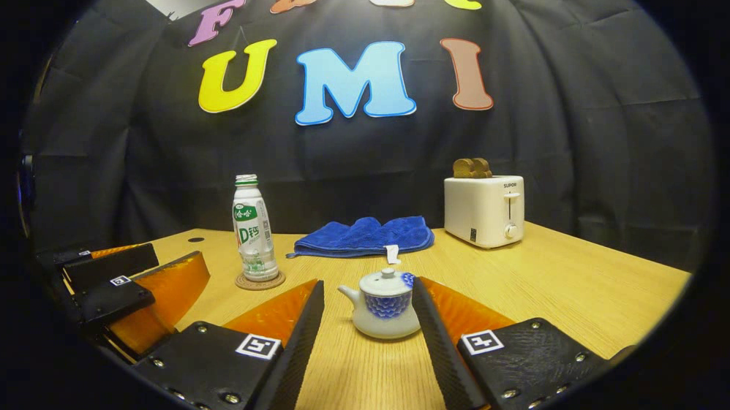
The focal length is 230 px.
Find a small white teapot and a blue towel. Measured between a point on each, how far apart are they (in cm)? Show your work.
Small white teapot: at (385, 319), depth ≈ 17.5 cm
Blue towel: at (339, 240), depth ≈ 47.4 cm
Gap in the image plane ≈ 6.5 cm
Depth gap = 47.4 − 17.5 = 29.9 cm
Straight-line distance = √(gap in the image plane² + depth gap²) = √(6.5² + 29.9²) = 30.6 cm
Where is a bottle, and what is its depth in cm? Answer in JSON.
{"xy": [249, 210], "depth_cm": 31.7}
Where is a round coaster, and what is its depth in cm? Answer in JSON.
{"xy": [242, 281], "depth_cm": 31.2}
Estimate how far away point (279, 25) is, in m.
0.655
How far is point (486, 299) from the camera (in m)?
0.223
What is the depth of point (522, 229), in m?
0.386
